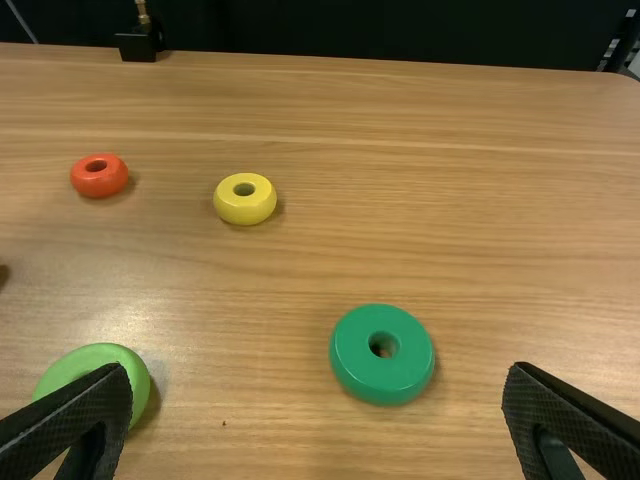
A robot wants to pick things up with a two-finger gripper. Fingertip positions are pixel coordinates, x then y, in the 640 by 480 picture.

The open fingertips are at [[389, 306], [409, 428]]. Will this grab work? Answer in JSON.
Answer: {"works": true}

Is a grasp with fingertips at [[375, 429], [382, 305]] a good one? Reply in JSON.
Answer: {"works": true}

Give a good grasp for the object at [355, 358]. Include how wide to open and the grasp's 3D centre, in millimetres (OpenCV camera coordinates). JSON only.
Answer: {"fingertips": [[314, 336], [448, 386]], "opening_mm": 79, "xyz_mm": [37, 67, 219]}

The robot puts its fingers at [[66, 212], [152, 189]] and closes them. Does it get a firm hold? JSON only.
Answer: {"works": false, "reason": "misses"}

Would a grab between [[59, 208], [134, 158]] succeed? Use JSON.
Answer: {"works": true}

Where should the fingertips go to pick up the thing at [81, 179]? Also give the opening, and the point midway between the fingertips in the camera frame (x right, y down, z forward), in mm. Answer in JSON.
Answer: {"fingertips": [[60, 194], [142, 170]], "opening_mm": 65, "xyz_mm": [-177, -50, 325]}

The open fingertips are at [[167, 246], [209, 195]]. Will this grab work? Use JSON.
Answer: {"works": false, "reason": "slips"}

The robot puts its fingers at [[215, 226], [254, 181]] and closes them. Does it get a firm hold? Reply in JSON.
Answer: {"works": true}

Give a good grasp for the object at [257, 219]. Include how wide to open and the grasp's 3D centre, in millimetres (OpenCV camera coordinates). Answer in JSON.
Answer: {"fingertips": [[202, 209], [289, 201]], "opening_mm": 69, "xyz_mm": [-53, -29, 310]}

